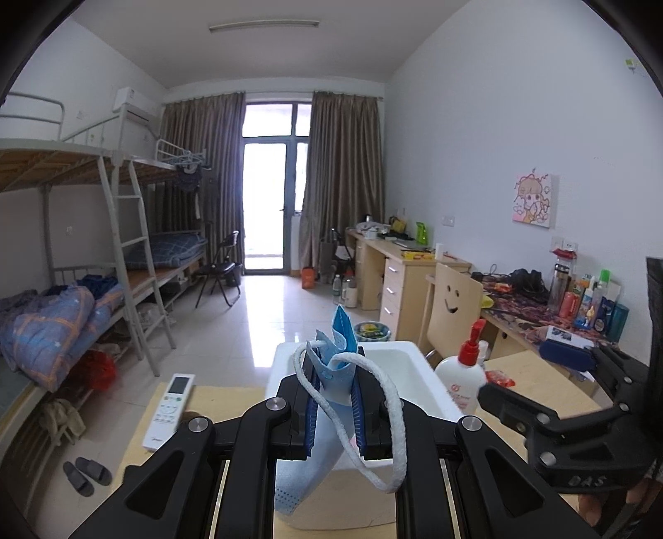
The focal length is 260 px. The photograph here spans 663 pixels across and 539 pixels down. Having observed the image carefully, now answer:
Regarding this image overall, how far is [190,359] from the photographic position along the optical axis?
1599 millimetres

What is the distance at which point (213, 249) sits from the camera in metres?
3.234

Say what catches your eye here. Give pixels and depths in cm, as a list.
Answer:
- remote (170, 411): 31.9 cm
- mask (332, 373): 8.7 cm

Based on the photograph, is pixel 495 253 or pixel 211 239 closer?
pixel 495 253

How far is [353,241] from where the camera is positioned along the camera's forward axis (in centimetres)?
317.7

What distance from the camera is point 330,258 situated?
10.464 feet

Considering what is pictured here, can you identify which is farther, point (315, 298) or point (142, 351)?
point (315, 298)

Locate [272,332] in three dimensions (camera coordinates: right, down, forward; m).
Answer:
(-0.517, 0.369, 2.091)

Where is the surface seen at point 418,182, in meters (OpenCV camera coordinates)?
(0.893, -1.112, 2.407)

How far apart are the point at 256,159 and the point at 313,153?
824 millimetres

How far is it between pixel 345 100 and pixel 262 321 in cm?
315.8

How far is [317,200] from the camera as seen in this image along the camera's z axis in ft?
10.806

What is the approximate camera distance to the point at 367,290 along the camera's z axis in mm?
2583

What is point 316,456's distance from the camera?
0.118 metres

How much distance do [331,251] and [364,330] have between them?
65.73 inches

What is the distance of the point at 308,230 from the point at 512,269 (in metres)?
2.678

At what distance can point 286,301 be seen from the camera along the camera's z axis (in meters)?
2.766

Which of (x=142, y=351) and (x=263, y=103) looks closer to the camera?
(x=142, y=351)
